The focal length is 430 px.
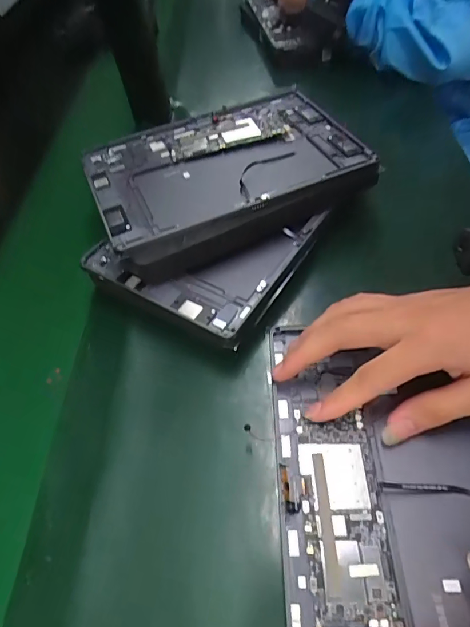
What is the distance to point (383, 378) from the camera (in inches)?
10.33

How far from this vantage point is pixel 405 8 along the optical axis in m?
0.456

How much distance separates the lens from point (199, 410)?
32.9 cm

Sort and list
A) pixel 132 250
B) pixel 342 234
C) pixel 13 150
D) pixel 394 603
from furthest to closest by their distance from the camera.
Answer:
pixel 13 150, pixel 342 234, pixel 132 250, pixel 394 603

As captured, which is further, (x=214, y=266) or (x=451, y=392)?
(x=214, y=266)

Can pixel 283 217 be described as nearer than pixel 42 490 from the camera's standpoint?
No

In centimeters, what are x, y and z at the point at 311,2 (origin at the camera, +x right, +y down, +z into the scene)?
(8.4, -33.8, 46.6)

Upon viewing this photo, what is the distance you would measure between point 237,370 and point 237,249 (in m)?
0.107

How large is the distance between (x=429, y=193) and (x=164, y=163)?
61.2cm

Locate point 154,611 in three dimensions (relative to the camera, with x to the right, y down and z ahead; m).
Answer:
(-0.047, 0.175, 0.251)

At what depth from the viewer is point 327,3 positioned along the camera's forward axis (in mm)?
466

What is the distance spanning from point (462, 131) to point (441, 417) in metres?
0.539

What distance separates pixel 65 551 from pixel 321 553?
0.523 feet

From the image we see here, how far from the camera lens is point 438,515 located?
0.801 ft

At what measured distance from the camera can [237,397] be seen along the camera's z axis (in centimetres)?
32.8

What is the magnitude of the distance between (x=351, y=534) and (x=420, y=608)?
0.045 metres

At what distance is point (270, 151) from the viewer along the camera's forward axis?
15.99 inches

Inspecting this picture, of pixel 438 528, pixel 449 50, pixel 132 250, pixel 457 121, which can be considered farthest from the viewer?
pixel 457 121

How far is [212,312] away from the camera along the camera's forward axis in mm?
341

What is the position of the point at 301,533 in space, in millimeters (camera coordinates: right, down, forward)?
(38, 124, 241)

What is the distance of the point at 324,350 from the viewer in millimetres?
279

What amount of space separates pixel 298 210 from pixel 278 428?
19.8 cm
